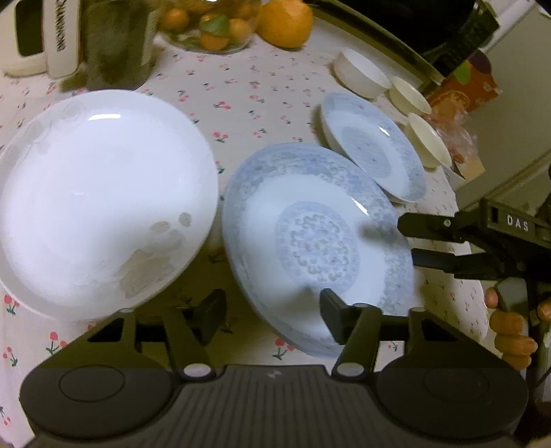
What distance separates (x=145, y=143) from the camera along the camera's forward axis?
170 millimetres

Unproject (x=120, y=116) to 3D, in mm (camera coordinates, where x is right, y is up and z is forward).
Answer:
(-120, 85, 163)

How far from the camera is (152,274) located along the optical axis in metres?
0.135

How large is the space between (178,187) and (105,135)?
0.078m

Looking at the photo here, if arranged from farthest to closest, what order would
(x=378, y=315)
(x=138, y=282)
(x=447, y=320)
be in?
1. (x=447, y=320)
2. (x=138, y=282)
3. (x=378, y=315)

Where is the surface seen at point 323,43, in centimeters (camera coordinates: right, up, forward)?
(9.9, 37.2, 43.2)

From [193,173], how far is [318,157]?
11.2 centimetres

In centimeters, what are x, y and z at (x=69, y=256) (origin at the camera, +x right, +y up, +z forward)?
(-12.7, -1.8, 12.1)

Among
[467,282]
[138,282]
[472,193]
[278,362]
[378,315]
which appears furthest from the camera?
[472,193]

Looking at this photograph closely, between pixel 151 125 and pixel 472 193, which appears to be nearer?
pixel 151 125

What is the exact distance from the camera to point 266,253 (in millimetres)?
179

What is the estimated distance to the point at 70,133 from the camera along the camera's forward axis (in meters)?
0.144

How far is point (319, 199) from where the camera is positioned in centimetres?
22.4

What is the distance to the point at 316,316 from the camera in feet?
0.568

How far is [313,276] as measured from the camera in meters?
0.187

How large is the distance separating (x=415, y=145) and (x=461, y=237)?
10.71 inches

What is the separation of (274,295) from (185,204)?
0.274ft

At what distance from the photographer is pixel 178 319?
84 millimetres

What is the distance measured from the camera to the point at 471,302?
0.292 m

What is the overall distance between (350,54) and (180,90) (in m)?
0.331

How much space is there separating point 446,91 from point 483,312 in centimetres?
65.7

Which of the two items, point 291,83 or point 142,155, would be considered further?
point 291,83

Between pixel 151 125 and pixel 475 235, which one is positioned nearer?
pixel 475 235
